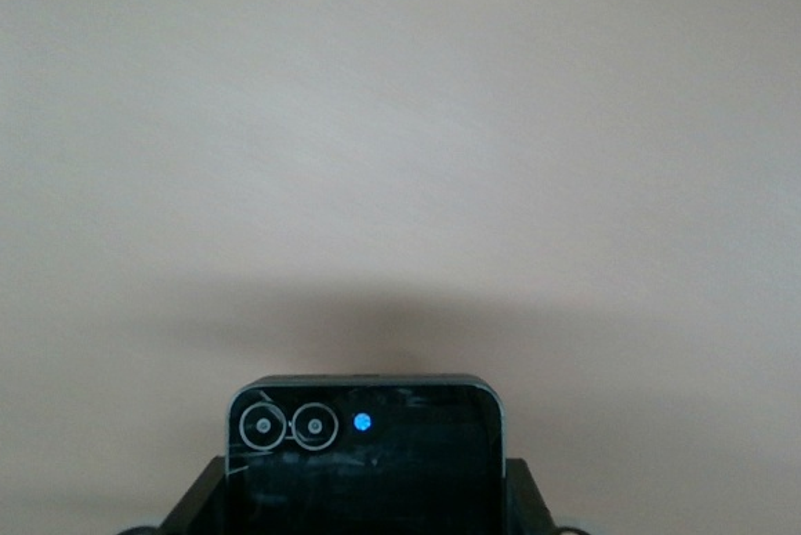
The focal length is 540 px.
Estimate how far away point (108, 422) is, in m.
0.249
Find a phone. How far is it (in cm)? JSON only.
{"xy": [365, 480], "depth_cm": 13.6}
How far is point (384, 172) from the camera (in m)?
0.241
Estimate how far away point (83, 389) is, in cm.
24.6
